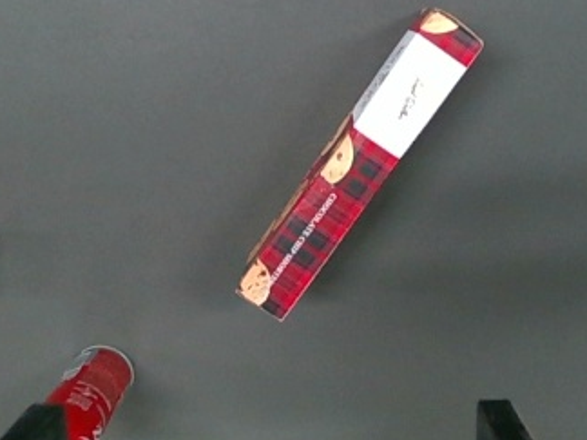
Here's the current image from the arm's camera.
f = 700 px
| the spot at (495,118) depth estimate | 53.1 centimetres |
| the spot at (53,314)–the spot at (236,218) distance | 17.7 centimetres |
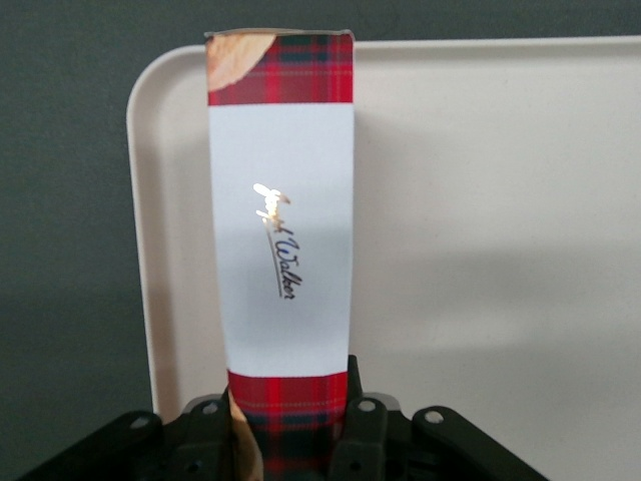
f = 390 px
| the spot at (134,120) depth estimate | 18.0 centimetres |
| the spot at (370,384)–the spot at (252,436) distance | 11.5 centimetres |
